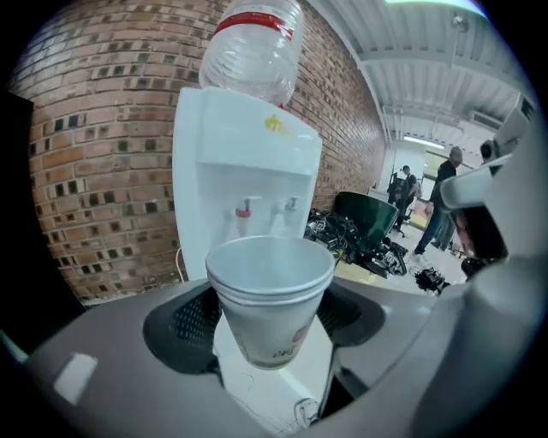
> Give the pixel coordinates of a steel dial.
No steel dial in this image.
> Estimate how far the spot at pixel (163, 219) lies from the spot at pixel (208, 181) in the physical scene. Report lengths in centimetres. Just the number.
46.8
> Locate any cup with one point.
(269, 294)
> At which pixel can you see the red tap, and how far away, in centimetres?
(247, 210), 18.9 cm
